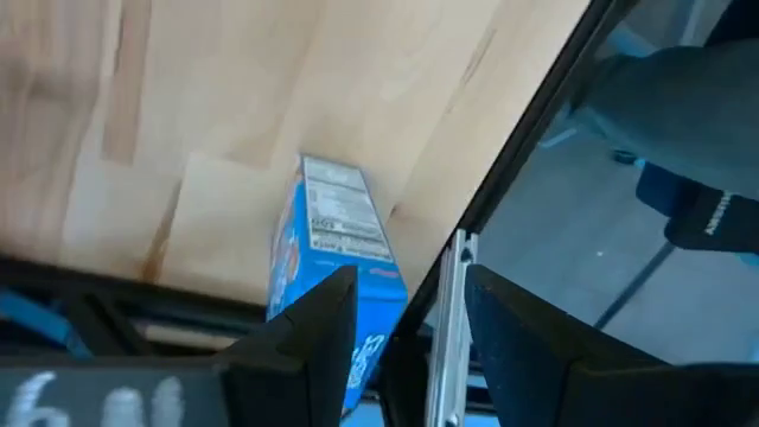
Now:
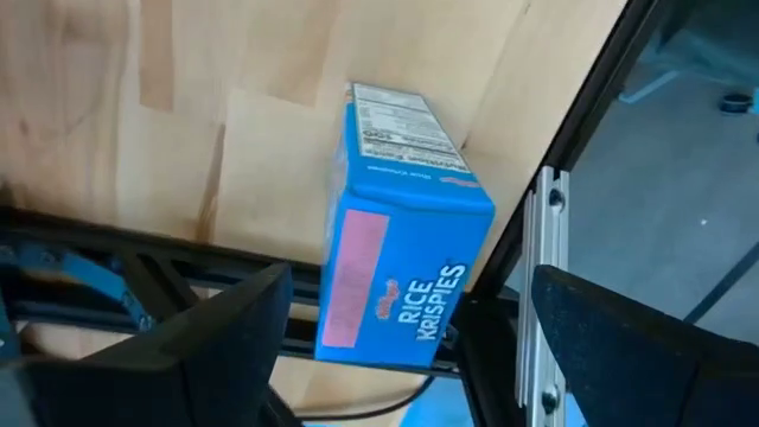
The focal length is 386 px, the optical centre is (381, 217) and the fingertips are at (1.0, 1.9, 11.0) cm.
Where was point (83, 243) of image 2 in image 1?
[24, 283]
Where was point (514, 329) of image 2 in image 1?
[427, 363]
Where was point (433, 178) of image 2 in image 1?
[364, 270]
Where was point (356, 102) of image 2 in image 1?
[306, 182]
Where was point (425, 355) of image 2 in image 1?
[352, 400]
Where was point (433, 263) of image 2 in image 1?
[360, 336]
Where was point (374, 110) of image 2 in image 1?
[320, 193]
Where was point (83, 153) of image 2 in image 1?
[34, 198]
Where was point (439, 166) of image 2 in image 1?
[369, 257]
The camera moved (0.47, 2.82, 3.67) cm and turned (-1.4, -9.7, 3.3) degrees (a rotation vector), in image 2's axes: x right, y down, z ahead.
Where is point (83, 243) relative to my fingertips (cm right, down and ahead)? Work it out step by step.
In image 1: (24, 283)
Lens distortion: small
Without the rotation = (24, 283) rotated by (1.4, 9.7, -3.3) degrees = (134, 282)
Parallax in x = 134 − 83 = 51 px
Pixels from centre = 134 − 381 = -247 px
Depth = (focal length × move right − pixels from centre × move ahead) ÷ parallax = (386 × 0.47 − (-247) × 3.67) ÷ 51 = (181.42 − (-906.49)) ÷ 51 = 1087.91 ÷ 51 = 21.3 cm
Right of the camera ≈ -16.7 cm
Down from the camera ≈ 1.5 cm
Offset = (right, down, depth) − fingertips = (-16.7, 1.5, 21.3) − (1.0, 1.9, 11.0) = (-17.7, -0.4, 10.3) cm
Between the fingers? no
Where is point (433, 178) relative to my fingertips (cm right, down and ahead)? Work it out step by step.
In image 1: (364, 270)
Lens distortion: small
Without the rotation = (364, 270) rotated by (1.4, 9.7, -3.3) degrees = (432, 260)
Parallax in y = 260 − 178 = 82 px
Pixels from centre = 260 − 217 = 43 px
Depth = (focal length × move down − pixels from centre × move ahead) ÷ parallax = (386 × 2.82 − 43 × 3.67) ÷ 82 = (1088.52 − 157.81) ÷ 82 = 930.71 ÷ 82 = 11.4 cm
Right of the camera = (x − centre x) × depth ÷ focal length = (433 − 381) × 11.4 ÷ 386 = 1.5 cm
Down from the camera = (y − centre y) × depth ÷ focal length = (178 − 217) × 11.4 ÷ 386 = -1.2 cm
Offset = (right, down, depth) − fingertips = (1.5, -1.2, 11.4) − (1.0, 1.9, 11.0) = (0.5, -3.1, 0.4) cm
Between the fingers? no
